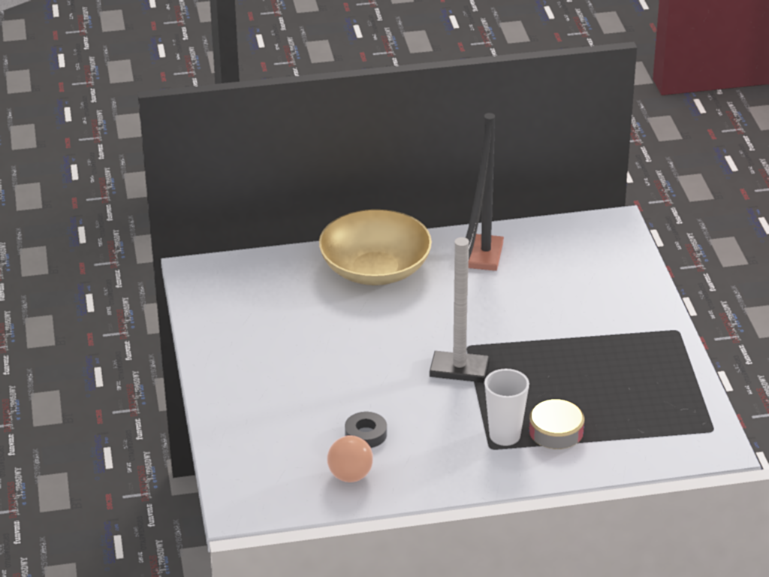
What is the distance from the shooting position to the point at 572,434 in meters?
3.317

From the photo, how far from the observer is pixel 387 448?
333.8 centimetres

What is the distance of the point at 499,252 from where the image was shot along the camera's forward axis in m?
3.716

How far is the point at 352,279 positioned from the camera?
11.898 feet

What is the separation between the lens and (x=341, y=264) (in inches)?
145.69

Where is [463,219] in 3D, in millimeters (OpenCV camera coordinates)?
(145, -127, 3926)

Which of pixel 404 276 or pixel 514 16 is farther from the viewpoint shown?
pixel 514 16

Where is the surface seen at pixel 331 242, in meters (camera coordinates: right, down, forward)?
(-0.092, -0.080, 3.718)

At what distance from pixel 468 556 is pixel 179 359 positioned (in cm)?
75.3

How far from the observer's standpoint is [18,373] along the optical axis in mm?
4434

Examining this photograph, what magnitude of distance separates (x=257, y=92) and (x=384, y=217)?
313 millimetres

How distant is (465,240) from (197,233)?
2.248 ft

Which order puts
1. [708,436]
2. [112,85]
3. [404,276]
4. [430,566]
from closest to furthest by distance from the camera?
[430,566] → [708,436] → [404,276] → [112,85]

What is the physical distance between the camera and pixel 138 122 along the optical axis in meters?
5.182

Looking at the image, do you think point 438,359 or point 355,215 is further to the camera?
point 355,215

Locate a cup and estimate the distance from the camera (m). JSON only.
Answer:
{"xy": [505, 404], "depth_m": 3.278}

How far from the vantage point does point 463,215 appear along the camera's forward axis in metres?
3.922

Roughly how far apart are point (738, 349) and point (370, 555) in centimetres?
173.9
